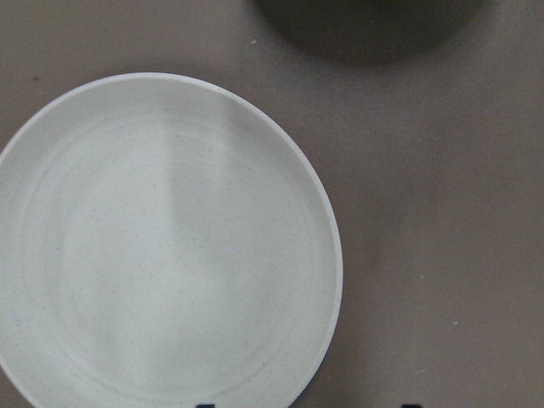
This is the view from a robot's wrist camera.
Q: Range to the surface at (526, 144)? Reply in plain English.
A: Around 20.3 centimeters.
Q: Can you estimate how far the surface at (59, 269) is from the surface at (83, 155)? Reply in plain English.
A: ~7.1 centimeters
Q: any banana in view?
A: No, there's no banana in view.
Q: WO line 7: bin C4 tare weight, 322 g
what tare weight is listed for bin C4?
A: 322 g
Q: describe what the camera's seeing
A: A round, pale, shallow dish sits on a dull brownish surface, with part of a dark rounded shape at the top edge.
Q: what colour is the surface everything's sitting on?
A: greyish brown
